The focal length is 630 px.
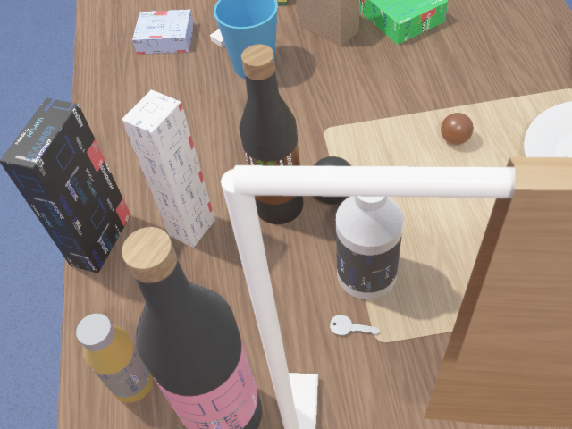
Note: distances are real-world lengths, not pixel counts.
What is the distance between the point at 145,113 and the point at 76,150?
0.094 meters

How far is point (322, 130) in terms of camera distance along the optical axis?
2.754 ft

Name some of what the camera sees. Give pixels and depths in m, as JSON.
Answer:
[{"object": "bottle", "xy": [189, 340], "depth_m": 0.439}, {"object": "box", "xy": [170, 165], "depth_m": 0.634}, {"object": "ball", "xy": [457, 129], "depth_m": 0.775}]

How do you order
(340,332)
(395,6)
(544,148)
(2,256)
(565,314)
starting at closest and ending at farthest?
(565,314), (340,332), (544,148), (395,6), (2,256)

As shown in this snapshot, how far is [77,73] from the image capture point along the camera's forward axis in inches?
37.20

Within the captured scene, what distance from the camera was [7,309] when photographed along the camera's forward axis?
164.3 cm

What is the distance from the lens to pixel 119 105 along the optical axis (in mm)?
898

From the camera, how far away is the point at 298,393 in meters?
0.621

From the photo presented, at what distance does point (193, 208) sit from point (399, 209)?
23.2 cm

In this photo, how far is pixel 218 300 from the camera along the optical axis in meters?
0.471

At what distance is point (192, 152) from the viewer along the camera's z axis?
2.166 ft

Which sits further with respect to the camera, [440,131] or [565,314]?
[440,131]

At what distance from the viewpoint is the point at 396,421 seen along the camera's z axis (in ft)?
2.001

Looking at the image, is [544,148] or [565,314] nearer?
[565,314]

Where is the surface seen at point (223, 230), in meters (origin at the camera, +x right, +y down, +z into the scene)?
(-0.074, 0.019, 0.757)

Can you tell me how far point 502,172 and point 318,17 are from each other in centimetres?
73.4

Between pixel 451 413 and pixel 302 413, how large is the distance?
0.519 feet

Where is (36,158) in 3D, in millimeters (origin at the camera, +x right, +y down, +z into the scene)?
(-232, -52, 587)
